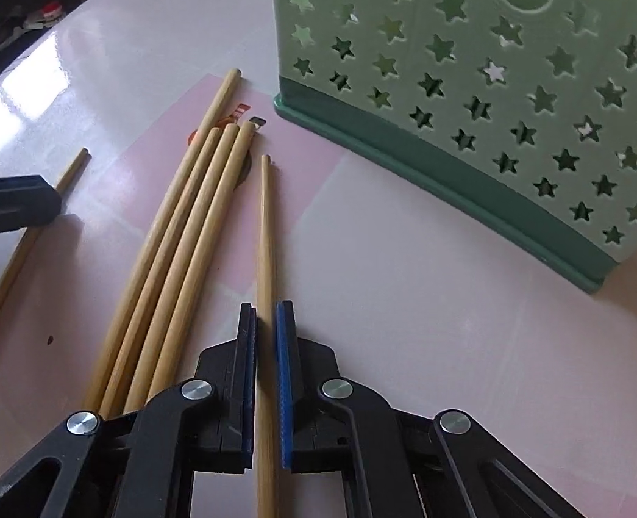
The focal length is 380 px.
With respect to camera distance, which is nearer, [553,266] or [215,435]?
[215,435]

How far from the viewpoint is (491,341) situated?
0.388 ft

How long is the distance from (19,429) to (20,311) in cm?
4.8

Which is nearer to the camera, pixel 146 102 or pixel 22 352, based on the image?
pixel 22 352

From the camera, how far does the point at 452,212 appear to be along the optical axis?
141mm

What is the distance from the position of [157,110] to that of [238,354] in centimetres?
12.9

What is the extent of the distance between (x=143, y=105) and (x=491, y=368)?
0.622 ft

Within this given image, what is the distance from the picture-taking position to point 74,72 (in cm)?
17.1

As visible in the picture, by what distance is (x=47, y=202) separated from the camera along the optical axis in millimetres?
124

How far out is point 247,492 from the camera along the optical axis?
0.307 feet

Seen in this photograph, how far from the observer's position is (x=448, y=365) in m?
0.11

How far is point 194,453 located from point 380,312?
0.07 m

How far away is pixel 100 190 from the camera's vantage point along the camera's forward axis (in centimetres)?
13.6

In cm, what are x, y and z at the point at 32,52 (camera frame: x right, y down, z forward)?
(-21.0, -15.1, 18.6)

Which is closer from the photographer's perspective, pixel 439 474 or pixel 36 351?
pixel 439 474

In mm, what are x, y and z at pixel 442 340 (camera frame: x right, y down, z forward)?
(41, 27, 118)

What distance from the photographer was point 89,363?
10.5 cm
